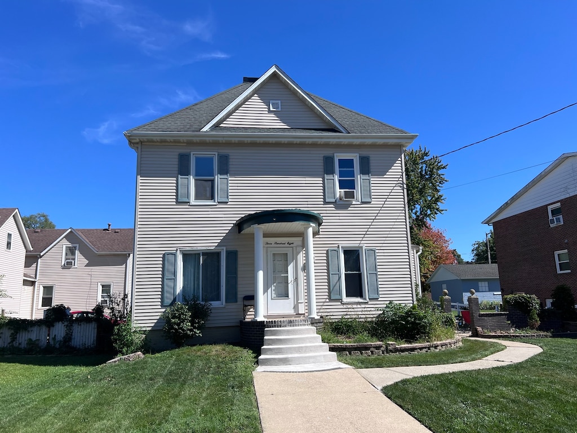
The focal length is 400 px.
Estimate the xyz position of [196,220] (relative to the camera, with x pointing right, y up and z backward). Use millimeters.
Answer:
(-2718, -125, -11969)

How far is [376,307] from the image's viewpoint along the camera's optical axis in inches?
477

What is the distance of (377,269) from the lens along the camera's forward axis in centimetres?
1239

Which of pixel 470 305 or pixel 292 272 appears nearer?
pixel 292 272

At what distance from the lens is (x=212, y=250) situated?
38.7 ft

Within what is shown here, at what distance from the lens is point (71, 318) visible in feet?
42.2

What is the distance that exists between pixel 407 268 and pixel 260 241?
192 inches

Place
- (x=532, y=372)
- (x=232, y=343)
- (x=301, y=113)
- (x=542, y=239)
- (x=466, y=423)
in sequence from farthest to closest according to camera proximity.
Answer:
(x=542, y=239)
(x=301, y=113)
(x=232, y=343)
(x=532, y=372)
(x=466, y=423)

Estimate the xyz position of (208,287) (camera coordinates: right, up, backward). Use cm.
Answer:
(-232, -205, -1166)

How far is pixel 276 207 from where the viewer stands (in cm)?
1238

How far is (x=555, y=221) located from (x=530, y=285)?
3914mm

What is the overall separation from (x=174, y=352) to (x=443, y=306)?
33.7 ft

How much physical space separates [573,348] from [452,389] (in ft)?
21.8

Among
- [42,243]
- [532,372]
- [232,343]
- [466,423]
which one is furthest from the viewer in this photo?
[42,243]

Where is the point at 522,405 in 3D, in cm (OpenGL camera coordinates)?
(304, -245, -523)

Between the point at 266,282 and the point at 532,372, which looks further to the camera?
the point at 266,282

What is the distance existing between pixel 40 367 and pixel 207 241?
521cm

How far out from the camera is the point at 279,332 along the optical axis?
31.4ft

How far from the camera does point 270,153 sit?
1263cm

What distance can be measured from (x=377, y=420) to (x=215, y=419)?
198cm

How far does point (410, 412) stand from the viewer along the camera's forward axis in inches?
202

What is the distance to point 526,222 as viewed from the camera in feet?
75.5

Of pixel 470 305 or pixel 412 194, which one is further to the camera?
pixel 412 194
